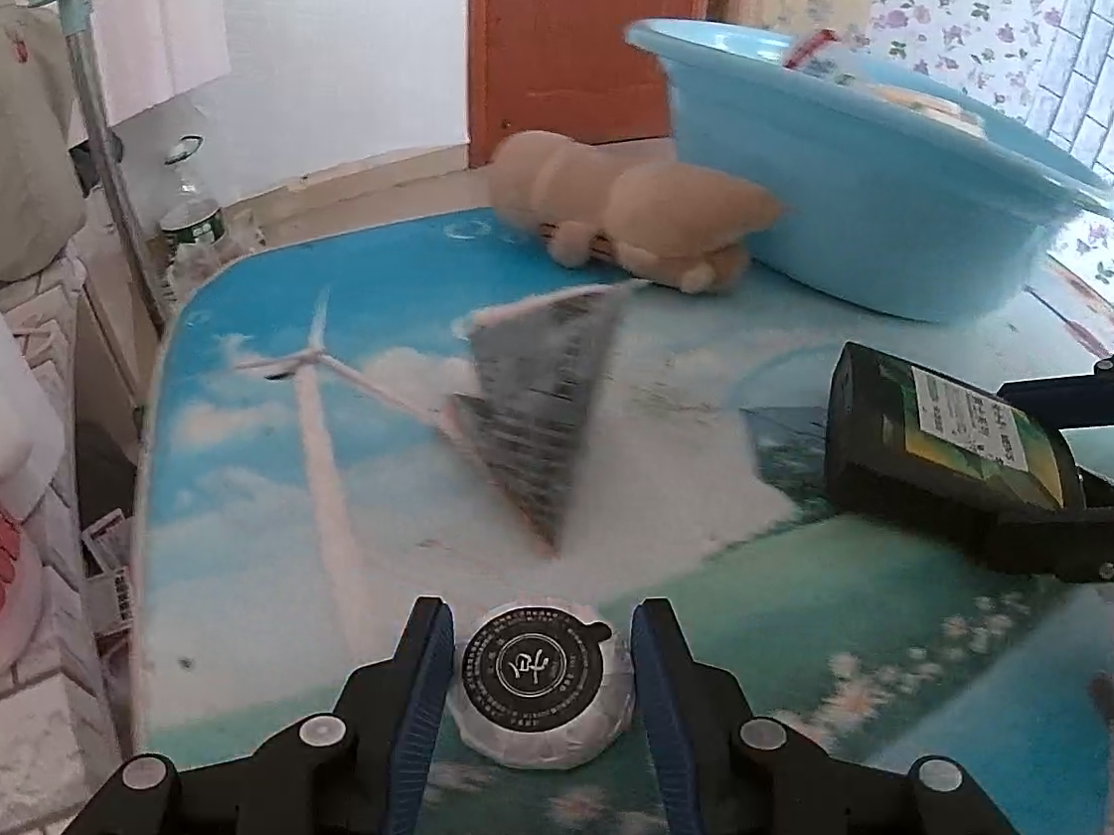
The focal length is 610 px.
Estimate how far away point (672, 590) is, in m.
0.133
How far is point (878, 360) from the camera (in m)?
0.155
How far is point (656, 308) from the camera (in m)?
0.211
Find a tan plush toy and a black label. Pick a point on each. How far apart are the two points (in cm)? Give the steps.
Tan plush toy: at (664, 222), depth ≈ 19.6 cm
Black label: at (532, 670), depth ≈ 11.1 cm
Offset in the image plane ≈ 12.9 cm
Depth offset = 19.6 − 11.1 = 8.5 cm
Distance = √(offset in the image plane² + depth offset²) = √(12.9² + 8.5²) = 15.4 cm
